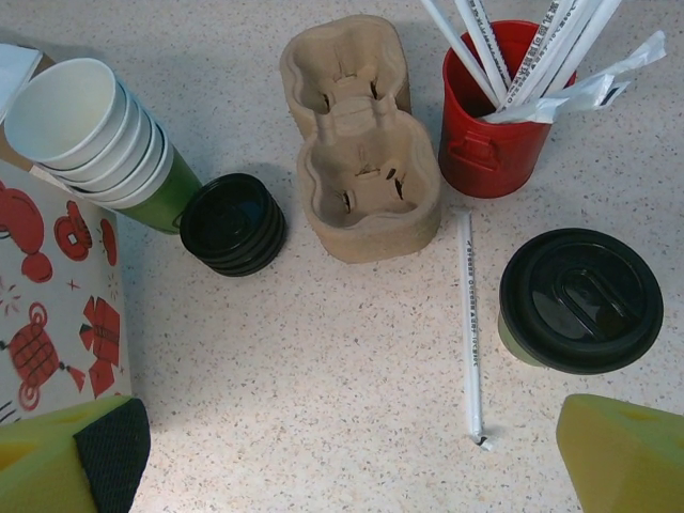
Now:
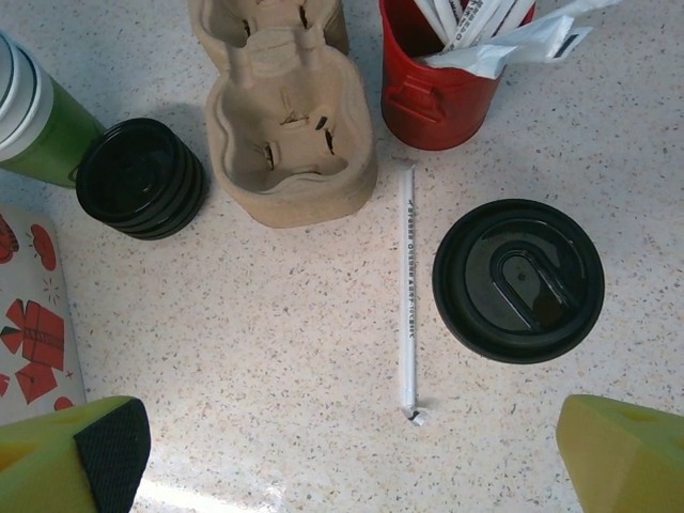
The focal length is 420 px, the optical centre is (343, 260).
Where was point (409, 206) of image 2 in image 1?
[468, 247]
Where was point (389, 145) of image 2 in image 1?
[447, 195]
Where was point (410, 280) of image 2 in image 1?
[472, 313]
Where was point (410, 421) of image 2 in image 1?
[479, 446]
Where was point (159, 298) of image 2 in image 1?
[241, 330]
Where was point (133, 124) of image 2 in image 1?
[231, 178]
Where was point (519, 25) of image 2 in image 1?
[564, 87]
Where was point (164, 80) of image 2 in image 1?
[249, 145]
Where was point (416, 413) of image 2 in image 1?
[483, 438]
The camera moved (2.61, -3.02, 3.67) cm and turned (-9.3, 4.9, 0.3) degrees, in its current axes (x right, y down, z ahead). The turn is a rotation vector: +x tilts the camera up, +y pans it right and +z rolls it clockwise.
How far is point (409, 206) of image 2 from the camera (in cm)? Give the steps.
In image 1: (468, 247)
Lens distortion: small
With the camera's turn undone = (468, 247) rotated by (9.3, -4.9, -0.3) degrees = (431, 178)
Parallax in y = 178 - 206 = -28 px
Pixels from centre = 178 - 260 = -82 px
Depth = (focal length · move down - pixels from centre · move ahead) / parallax = (420 · (-3.02) - (-82) · 3.67) / (-28) = (-1268.4 - (-300.94)) / (-28) = -967.46 / (-28) = 34.6 cm
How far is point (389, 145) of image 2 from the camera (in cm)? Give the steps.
In image 1: (447, 195)
Lens distortion: small
With the camera's turn undone = (447, 195) rotated by (9.3, -4.9, -0.3) degrees = (412, 124)
Parallax in x = 412 - 389 = 23 px
Pixels from centre = 412 - 343 = 69 px
Depth = (focal length · move right - pixels from centre · move ahead) / parallax = (420 · 2.61 - 69 · 3.67) / 23 = (1096.2 - 253.23) / 23 = 842.97 / 23 = 36.7 cm
